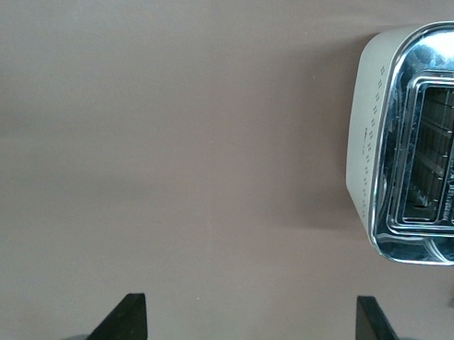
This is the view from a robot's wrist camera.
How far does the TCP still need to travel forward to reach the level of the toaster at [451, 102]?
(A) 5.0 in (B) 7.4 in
B

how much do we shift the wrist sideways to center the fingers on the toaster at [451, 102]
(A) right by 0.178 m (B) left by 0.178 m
A

